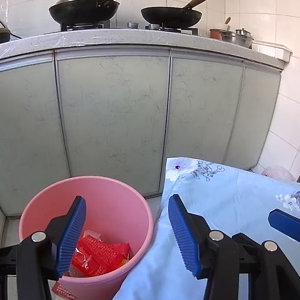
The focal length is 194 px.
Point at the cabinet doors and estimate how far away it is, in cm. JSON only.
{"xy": [111, 114], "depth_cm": 66.6}
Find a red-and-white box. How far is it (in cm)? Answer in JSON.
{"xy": [80, 299], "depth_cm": 32.0}
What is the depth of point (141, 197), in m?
0.332
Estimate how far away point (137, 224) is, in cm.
35.5
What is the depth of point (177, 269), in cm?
22.4
